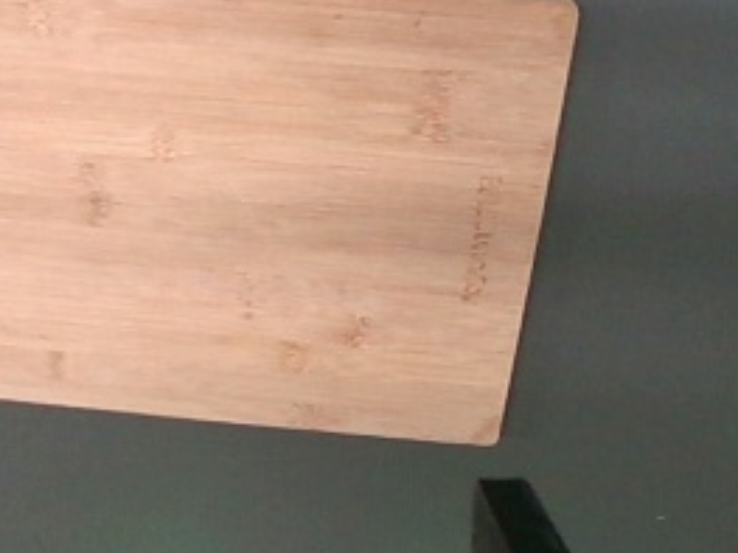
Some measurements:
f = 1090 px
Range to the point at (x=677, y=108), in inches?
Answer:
20 in
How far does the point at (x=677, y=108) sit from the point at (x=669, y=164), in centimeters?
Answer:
3 cm
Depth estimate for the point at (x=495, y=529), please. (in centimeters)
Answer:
15 cm
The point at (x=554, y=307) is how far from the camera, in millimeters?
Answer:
567 mm
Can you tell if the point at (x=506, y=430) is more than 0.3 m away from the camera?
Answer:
yes
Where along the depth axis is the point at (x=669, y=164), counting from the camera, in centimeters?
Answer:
53 cm
